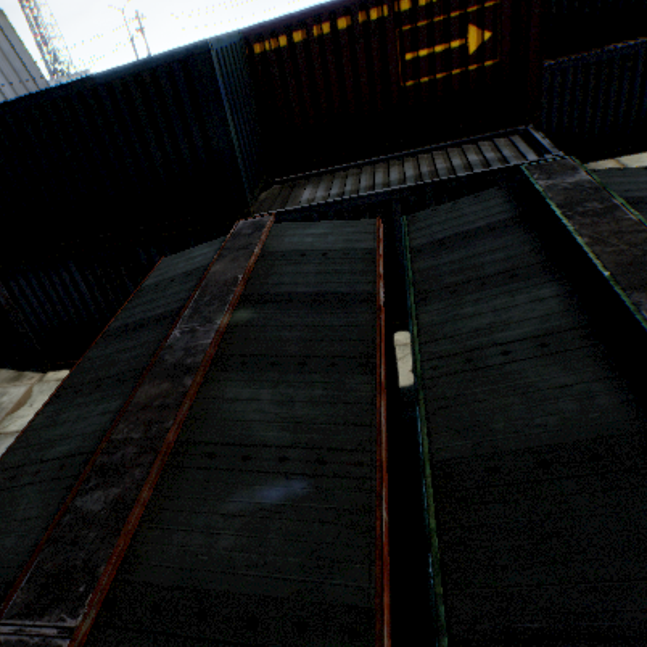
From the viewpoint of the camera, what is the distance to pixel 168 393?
3822 millimetres

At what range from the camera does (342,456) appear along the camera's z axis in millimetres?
3376

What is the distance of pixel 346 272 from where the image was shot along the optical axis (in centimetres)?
586

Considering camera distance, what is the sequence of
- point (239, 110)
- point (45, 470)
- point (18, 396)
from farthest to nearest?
point (18, 396)
point (239, 110)
point (45, 470)

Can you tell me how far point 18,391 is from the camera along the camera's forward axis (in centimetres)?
1231

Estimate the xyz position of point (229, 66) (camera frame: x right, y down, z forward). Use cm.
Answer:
(-180, -470, 1010)

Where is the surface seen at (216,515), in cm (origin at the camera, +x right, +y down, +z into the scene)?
(-64, 116, 294)

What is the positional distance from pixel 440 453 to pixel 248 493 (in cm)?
124

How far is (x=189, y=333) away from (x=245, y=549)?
7.78 ft

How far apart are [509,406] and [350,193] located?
7.91 meters

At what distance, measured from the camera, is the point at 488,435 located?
3.31m

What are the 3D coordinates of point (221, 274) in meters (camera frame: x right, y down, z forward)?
(-1.15, -0.53, 5.74)

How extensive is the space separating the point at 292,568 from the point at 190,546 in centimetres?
60

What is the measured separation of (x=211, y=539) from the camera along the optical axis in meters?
2.79

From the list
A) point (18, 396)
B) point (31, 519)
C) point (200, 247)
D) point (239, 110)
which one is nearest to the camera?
point (31, 519)

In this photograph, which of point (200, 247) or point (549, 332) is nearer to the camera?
point (549, 332)

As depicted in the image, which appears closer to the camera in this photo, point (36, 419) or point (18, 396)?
point (36, 419)

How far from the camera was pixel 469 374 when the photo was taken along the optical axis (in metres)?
3.90

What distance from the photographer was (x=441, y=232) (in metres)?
6.29

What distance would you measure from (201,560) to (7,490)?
1986 millimetres

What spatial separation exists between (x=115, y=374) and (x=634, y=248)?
450cm

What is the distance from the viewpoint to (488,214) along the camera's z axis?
626cm

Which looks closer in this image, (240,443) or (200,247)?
(240,443)
